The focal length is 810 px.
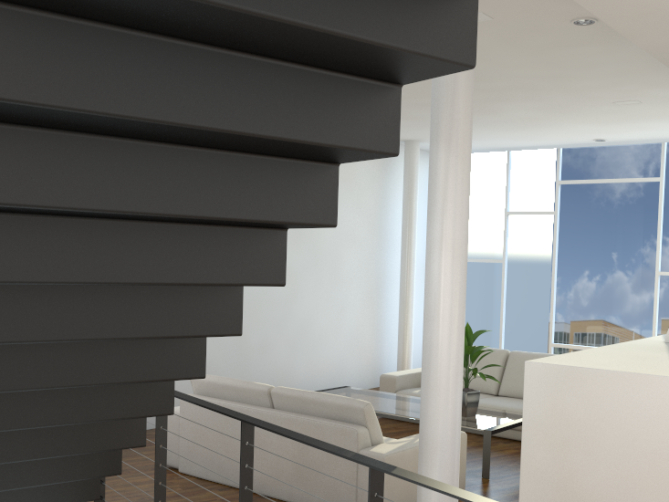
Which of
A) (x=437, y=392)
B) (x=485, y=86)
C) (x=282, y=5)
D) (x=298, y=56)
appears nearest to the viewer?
(x=282, y=5)

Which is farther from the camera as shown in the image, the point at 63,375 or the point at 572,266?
the point at 572,266

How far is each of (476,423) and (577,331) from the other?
132 inches

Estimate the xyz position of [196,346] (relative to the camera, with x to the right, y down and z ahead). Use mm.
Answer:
(-459, 319, 2711)

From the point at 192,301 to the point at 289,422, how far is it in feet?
5.88

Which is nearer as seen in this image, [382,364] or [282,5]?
[282,5]

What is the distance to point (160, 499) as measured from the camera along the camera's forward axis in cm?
322

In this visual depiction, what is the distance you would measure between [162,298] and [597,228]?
20.0 ft

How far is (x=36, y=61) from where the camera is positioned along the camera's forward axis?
146cm

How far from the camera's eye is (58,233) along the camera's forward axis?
6.45 feet

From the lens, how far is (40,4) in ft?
4.68

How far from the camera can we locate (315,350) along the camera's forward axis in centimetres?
714

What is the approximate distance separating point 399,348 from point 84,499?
464cm

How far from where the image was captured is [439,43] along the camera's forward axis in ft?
5.49

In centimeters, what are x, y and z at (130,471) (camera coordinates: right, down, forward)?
(-116, 126, 460)

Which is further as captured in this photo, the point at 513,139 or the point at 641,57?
the point at 513,139

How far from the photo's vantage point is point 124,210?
1.80 metres

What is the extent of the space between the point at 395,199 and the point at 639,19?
16.4ft

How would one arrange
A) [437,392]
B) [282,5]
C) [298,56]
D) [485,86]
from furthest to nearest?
[485,86] > [437,392] > [298,56] > [282,5]

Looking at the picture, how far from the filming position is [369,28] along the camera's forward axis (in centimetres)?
157

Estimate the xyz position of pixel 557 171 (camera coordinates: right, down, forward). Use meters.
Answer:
(2.19, -0.79, 7.92)

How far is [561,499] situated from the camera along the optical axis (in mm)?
3216

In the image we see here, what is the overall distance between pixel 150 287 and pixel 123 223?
0.35m
